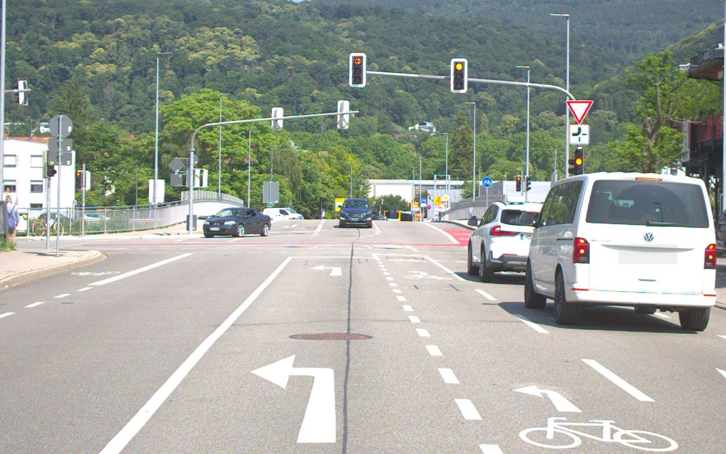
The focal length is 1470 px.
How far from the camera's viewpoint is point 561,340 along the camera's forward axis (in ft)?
52.9

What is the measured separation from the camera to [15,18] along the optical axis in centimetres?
4023

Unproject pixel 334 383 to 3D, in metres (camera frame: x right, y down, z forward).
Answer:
(-0.23, 1.26, 11.86)

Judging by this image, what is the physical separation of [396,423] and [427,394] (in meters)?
1.52

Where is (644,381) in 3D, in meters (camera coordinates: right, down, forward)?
(2.44, 1.33, 12.77)

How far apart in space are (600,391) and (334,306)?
8533 millimetres

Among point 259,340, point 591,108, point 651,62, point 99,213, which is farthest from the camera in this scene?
point 99,213

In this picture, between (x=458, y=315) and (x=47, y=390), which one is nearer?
(x=47, y=390)

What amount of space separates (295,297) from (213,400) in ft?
36.1

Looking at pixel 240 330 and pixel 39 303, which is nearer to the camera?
pixel 240 330

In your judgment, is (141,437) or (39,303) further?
(39,303)

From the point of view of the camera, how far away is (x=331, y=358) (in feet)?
44.7

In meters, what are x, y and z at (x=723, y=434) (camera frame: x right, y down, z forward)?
(2.41, 1.38, 9.83)

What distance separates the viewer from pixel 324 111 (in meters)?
69.4

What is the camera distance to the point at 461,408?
35.3 feet

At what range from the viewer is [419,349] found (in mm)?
14569

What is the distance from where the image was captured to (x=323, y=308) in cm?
1981

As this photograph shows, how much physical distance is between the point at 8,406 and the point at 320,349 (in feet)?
14.1

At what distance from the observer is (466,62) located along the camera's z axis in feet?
148

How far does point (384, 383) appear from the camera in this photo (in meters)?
11.9

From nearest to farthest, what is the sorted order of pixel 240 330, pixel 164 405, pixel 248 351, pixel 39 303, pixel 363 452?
pixel 363 452, pixel 164 405, pixel 248 351, pixel 240 330, pixel 39 303

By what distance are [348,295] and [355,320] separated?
481 cm

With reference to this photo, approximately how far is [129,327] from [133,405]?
251 inches
